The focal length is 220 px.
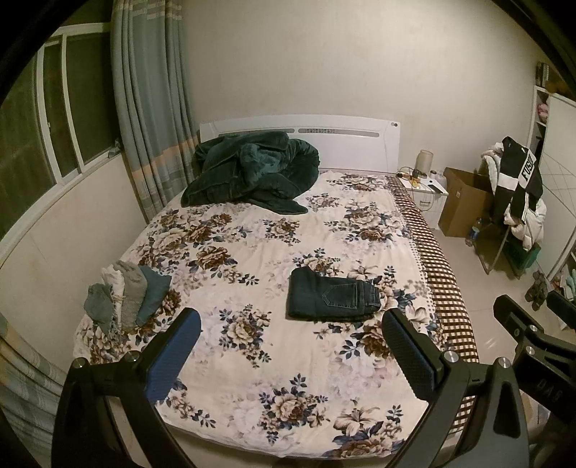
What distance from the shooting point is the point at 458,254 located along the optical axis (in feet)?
5.213

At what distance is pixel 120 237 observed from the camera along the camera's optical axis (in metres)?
1.197

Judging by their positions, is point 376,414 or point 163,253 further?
point 163,253

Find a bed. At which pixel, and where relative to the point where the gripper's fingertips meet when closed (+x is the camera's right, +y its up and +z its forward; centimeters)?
(252, 230), offset (-19.0, 10.5, 98.5)

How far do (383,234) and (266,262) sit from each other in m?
0.607

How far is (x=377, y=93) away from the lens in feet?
4.575

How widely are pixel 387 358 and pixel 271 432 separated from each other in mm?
428

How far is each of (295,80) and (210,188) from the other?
1.124 meters

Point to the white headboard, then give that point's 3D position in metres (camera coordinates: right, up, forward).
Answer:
[324, 133], at (0.285, 0.911, 1.630)

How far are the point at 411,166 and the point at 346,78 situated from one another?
3.266 ft

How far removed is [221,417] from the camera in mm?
493

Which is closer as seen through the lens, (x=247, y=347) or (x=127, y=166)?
(x=247, y=347)

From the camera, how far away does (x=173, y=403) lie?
50.7 centimetres

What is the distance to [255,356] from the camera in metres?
0.633

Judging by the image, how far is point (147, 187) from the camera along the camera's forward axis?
131.2 cm

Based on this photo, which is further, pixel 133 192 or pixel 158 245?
pixel 133 192

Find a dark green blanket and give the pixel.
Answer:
(252, 173)

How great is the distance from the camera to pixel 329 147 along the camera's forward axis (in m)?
1.691

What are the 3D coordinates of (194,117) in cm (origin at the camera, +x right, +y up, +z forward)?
(-89.1, 118.9, 166.3)

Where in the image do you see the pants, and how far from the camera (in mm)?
(331, 299), 746 mm

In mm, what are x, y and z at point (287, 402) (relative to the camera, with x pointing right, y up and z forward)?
(-7, -472, 537)
